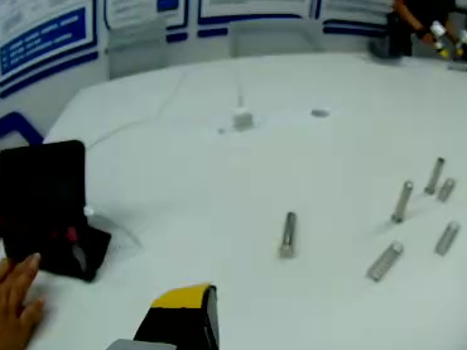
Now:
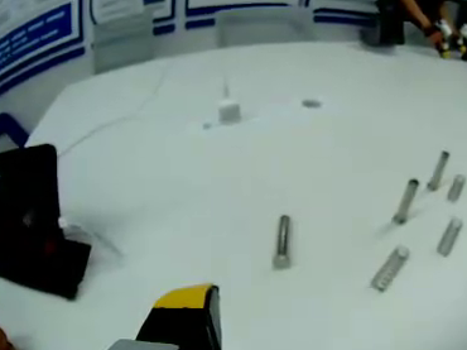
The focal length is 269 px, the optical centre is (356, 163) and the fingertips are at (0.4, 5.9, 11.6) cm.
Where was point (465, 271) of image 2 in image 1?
[459, 267]
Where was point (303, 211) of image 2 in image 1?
[307, 209]
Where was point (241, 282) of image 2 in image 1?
[247, 270]
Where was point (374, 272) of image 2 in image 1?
[370, 263]
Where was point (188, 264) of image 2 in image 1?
[200, 255]
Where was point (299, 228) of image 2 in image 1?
[303, 223]
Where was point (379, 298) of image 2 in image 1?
[374, 289]
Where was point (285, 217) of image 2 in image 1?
[291, 214]
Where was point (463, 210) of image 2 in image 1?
[459, 212]
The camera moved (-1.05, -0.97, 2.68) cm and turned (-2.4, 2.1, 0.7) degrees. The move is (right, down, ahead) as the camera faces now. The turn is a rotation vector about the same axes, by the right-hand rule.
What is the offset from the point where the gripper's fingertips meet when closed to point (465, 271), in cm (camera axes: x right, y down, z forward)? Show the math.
In image 1: (459, 267)
Lens distortion: significant, but it mostly cancels in the depth
With the camera's turn undone = (459, 267) rotated by (2.4, -2.1, -0.7) degrees = (448, 252)
Shift in y = 252 - 271 = -19 px
Pixels from centre = 252 - 163 = 89 px
Depth = (focal length * move down - pixels from centre * move ahead) / shift = (269 * (-0.97) - 89 * 2.68) / (-19) = (-260.93 - 238.52) / (-19) = -499.45 / (-19) = 26.3 cm
Right of the camera ~ 12.0 cm
Down from the camera ~ 11.9 cm
Offset = (right, down, depth) - fingertips = (12.0, 11.9, 26.3) - (0.4, 5.9, 11.6) = (11.6, 6.0, 14.7) cm
Between the fingers? no
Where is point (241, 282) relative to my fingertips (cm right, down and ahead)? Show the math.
In image 1: (247, 270)
Lens distortion: too large to triangulate
Depth ~ 20.7 cm
Right of the camera ~ -10.3 cm
Down from the camera ~ 10.6 cm
Offset = (right, down, depth) - fingertips = (-10.3, 10.6, 20.7) - (0.4, 5.9, 11.6) = (-10.7, 4.7, 9.1) cm
Between the fingers? no
